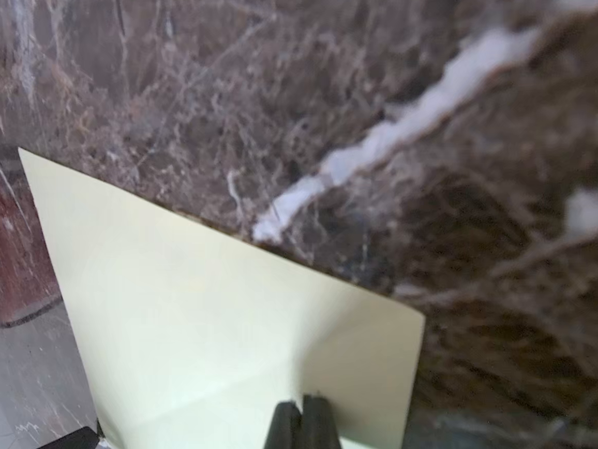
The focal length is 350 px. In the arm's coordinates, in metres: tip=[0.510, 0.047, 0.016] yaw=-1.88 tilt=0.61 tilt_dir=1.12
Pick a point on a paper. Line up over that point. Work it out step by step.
Paper: at (212, 330)
Going straight down, the gripper lands at: (310, 409)
Gap right in the image: about -0.039 m
Gap up in the image: about 0.007 m
Image right, in the arm's axes = (cos(yaw), sin(yaw)) = (cos(-1.88), sin(-1.88)) = (-0.304, -0.953)
Image up, in the arm's axes = (-sin(yaw), cos(yaw)) = (0.953, -0.304)
Move = gap right * image right + gap up * image up = -0.039 * (-0.304, -0.953) + 0.007 * (0.953, -0.304) = (0.019, 0.035) m
Goal = tip + move = (0.510, 0.047) + (0.019, 0.035) = (0.529, 0.082) m
Distance to move = sqrt(0.019^2 + 0.035^2) = 0.040 m
Lined up before the move (within 0.02 m)? 0.040 >= 0.02, so no
